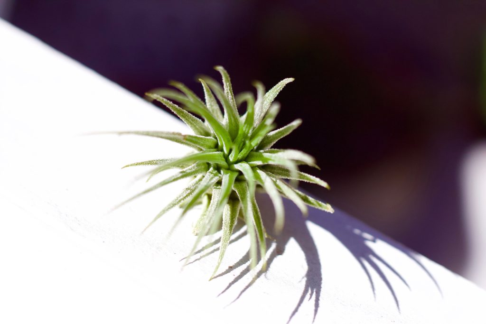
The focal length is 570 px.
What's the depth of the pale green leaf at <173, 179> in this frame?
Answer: approximately 19.0 cm
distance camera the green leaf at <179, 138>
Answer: approximately 19.5 cm
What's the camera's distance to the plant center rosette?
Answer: approximately 19.8 cm
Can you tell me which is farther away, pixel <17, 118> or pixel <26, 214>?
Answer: pixel <17, 118>
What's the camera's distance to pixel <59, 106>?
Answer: approximately 24.3 cm
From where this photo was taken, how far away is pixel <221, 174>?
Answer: approximately 19.8 cm
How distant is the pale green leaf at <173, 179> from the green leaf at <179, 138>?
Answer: approximately 1.4 cm
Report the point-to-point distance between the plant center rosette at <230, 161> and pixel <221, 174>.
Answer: approximately 0.6 cm
